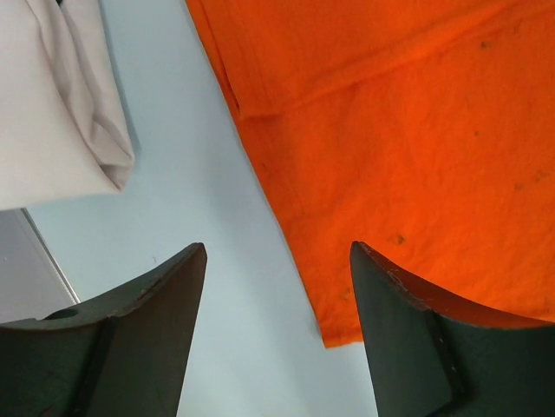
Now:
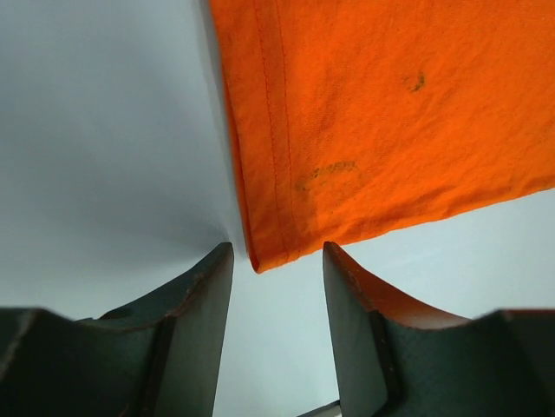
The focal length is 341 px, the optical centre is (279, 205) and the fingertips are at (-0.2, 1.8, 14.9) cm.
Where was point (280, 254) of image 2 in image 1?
[336, 337]
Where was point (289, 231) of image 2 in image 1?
[340, 324]
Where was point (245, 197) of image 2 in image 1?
[311, 301]
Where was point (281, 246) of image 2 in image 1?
[336, 333]
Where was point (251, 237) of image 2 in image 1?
[319, 324]
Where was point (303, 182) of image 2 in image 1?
[343, 295]
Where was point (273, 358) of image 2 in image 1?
out of view
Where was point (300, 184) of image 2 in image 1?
[342, 296]
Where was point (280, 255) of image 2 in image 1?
[336, 339]
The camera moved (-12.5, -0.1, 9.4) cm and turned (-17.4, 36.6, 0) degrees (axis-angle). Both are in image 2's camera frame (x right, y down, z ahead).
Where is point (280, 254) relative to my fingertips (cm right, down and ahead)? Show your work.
Match in image 1: (336, 337)
Lens distortion: small
With the camera's turn undone = (336, 337) rotated by (17.4, -36.6, 0) degrees = (107, 232)
Parallax in x = 107 - 280 = -173 px
Pixels from centre = 107 - 279 = -172 px
Depth = (focal length · move right - pixels from centre · move ahead) / parallax = (341 · (-12.5) - (-172) · 9.4) / (-173) = (-4262.5 - (-1616.8)) / (-173) = -2645.7 / (-173) = 15.3 cm
Right of the camera = (x - centre x) · depth / focal length = (280 - 279) · 15.3 / 341 = 0.0 cm
Down from the camera = (y - centre y) · depth / focal length = (254 - 205) · 15.3 / 341 = 2.2 cm
From the fingertips = (right, down, depth) - fingertips = (0.0, 2.2, 15.3) - (-0.2, 1.8, 14.9) = (0.2, 0.4, 0.4) cm
Would closing now pinch that exact spot? yes
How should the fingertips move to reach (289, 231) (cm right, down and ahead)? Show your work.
Match in image 1: (340, 324)
Lens distortion: small
With the camera's turn undone = (340, 324) rotated by (17.4, -36.6, 0) degrees = (111, 218)
Parallax in x = 111 - 289 = -178 px
Pixels from centre = 111 - 279 = -168 px
Depth = (focal length · move right - pixels from centre · move ahead) / parallax = (341 · (-12.5) - (-168) · 9.4) / (-178) = (-4262.5 - (-1579.2)) / (-178) = -2683.3 / (-178) = 15.1 cm
Right of the camera = (x - centre x) · depth / focal length = (289 - 279) · 15.1 / 341 = 0.4 cm
Down from the camera = (y - centre y) · depth / focal length = (231 - 205) · 15.1 / 341 = 1.2 cm
From the fingertips = (right, down, depth) - fingertips = (0.4, 1.2, 15.1) - (-0.2, 1.8, 14.9) = (0.6, -0.6, 0.2) cm
Would closing now pinch that exact spot? maybe
